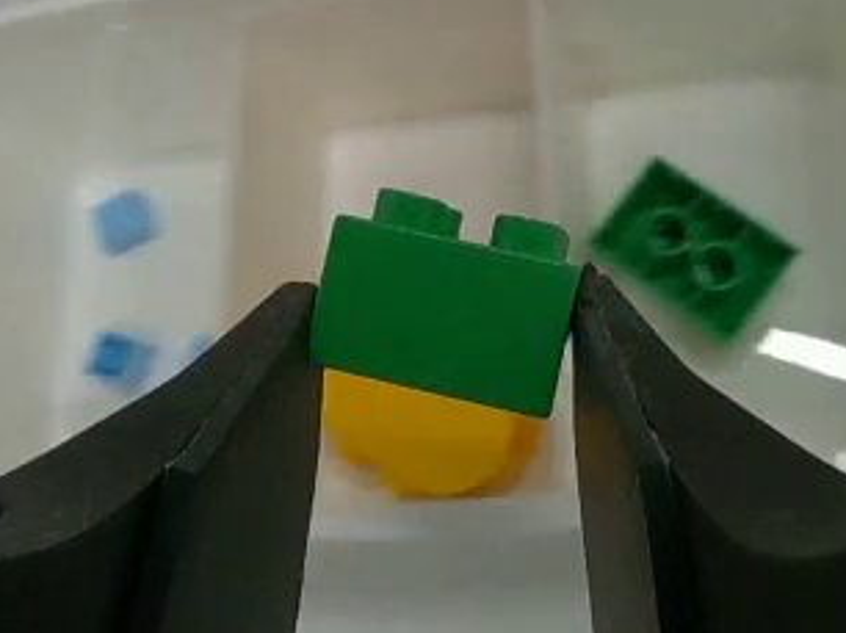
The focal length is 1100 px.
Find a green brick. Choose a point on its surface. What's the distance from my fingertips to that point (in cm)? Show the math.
Where the fingertips would meet: at (448, 304), depth ≈ 14.9 cm
Green brick: at (675, 236), depth ≈ 29.5 cm
Ahead = object depth − fingertip depth = 29.5 − 14.9 = 14.6 cm
Right of the fingertips ≈ 5.6 cm
Down from the fingertips ≈ 0.1 cm
Distance = √(ahead² + right² + down²) = √(14.6² + 5.6² + 0.1²) = 15.6 cm
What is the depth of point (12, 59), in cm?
31.6
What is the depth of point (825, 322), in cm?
29.6
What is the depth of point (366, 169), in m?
0.351
